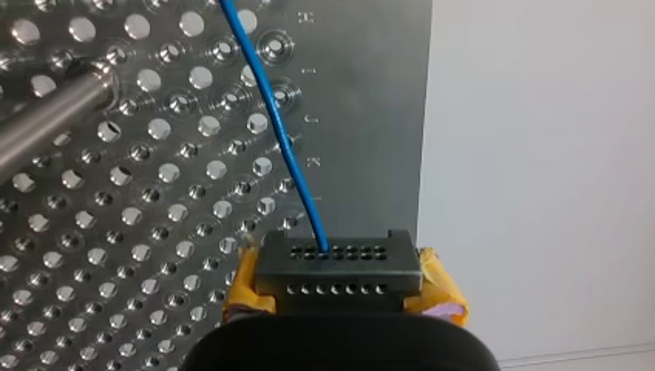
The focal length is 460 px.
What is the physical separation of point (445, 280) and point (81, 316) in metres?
0.194

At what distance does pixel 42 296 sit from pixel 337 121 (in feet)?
0.541

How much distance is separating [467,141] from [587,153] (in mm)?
65

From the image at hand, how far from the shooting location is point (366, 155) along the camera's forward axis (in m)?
0.207

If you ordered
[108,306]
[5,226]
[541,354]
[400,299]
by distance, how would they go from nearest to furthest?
[400,299] → [5,226] → [108,306] → [541,354]

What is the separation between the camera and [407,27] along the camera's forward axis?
18.3cm

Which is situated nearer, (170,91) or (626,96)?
(170,91)

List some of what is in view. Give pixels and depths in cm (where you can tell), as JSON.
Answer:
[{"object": "table", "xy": [371, 116], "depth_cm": 19.9}, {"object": "cable", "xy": [271, 108]}, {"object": "black connector", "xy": [337, 262], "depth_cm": 11.8}]

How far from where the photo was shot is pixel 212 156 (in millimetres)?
200

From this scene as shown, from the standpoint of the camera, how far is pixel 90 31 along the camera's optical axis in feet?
0.567

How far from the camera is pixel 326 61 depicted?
18.6 cm

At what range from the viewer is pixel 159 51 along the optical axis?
0.178m

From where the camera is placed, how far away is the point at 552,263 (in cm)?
26.0

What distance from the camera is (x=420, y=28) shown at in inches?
7.23

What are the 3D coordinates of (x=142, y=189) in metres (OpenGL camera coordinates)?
(-0.082, 0.004, -0.204)

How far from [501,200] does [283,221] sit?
0.360 ft

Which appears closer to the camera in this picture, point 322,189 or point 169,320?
point 322,189

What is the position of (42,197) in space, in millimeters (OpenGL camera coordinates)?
(-124, 1, -201)
